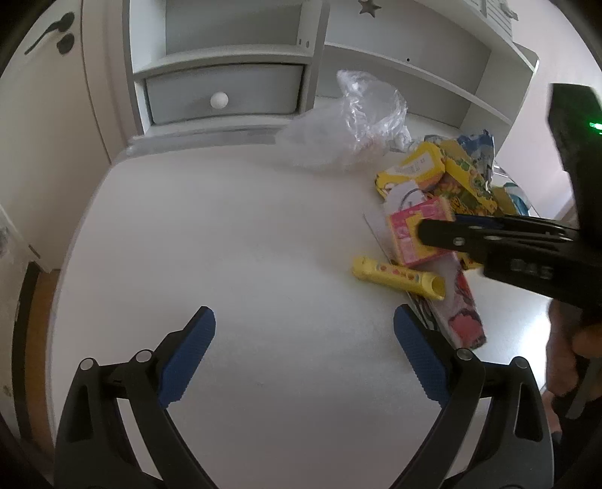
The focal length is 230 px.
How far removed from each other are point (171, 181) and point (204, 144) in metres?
0.078

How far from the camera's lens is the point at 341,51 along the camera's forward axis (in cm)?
22.8

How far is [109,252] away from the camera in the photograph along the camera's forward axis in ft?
0.495

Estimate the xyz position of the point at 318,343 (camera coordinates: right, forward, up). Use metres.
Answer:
(0.011, 0.139, -0.064)

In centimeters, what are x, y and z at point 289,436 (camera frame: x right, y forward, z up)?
(-0.7, 10.0, -11.3)

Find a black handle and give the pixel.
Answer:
[65,22]

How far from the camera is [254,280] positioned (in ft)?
0.523

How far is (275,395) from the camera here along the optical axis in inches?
4.56

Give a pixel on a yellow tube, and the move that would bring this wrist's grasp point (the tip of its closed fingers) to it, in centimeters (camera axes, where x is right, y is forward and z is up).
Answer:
[398, 276], offset (7.2, 2.9, 1.1)

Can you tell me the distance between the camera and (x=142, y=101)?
23.0cm

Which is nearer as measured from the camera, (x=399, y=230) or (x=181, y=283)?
(x=181, y=283)

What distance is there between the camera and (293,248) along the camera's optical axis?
0.590 feet

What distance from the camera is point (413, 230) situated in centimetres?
16.2

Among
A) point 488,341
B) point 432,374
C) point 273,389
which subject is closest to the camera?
point 432,374

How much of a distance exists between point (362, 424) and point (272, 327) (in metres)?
0.089

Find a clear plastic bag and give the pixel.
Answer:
[349, 124]

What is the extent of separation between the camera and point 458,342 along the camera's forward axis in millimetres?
138

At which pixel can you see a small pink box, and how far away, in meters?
(408,233), 0.165 meters

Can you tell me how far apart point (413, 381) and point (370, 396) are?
3.5 cm

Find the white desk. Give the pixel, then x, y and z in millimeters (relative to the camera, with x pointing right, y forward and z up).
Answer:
(263,245), at (-30, 178, -1)

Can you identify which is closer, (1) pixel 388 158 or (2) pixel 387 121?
(2) pixel 387 121

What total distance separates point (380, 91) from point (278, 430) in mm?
326
